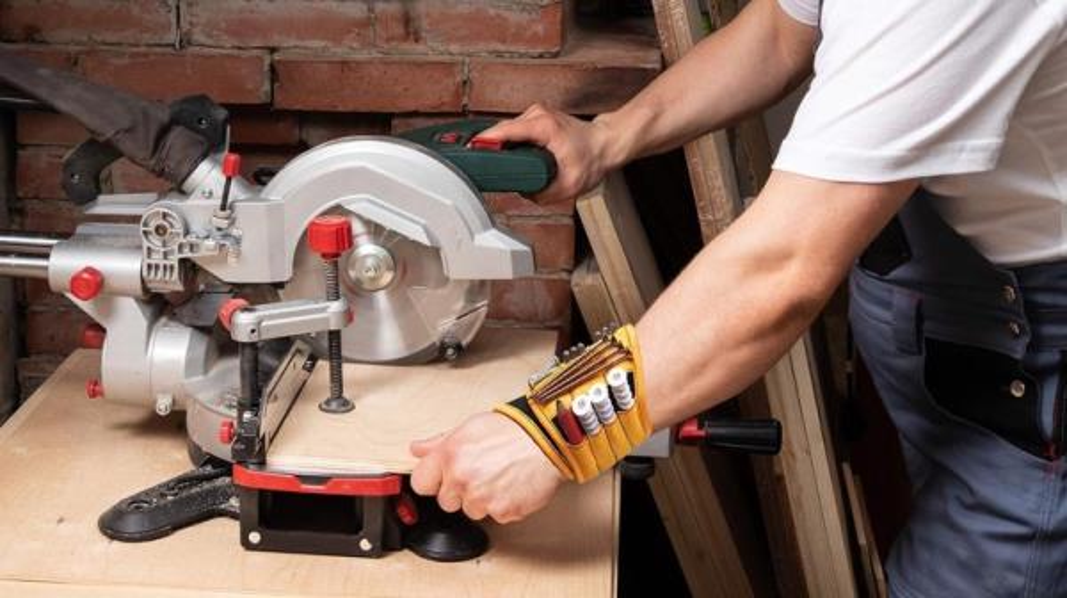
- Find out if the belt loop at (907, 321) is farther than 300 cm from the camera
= nope
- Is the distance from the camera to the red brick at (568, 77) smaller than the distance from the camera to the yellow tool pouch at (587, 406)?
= nope
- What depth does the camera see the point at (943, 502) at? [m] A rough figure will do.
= 2.22
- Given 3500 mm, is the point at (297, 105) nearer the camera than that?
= yep
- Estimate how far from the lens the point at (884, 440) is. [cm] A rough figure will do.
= 305
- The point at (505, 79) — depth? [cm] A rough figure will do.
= 253
